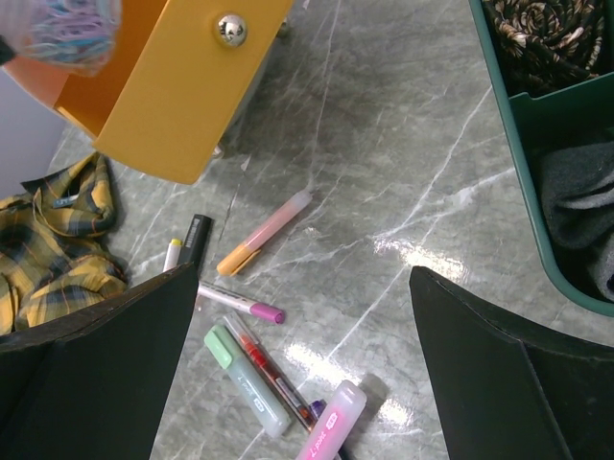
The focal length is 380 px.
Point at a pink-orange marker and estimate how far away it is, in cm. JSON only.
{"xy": [246, 251], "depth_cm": 35.7}
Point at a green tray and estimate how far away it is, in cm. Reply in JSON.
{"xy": [554, 119], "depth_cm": 22.1}
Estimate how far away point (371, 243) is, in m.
0.312
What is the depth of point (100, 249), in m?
0.508
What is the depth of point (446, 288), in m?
0.114
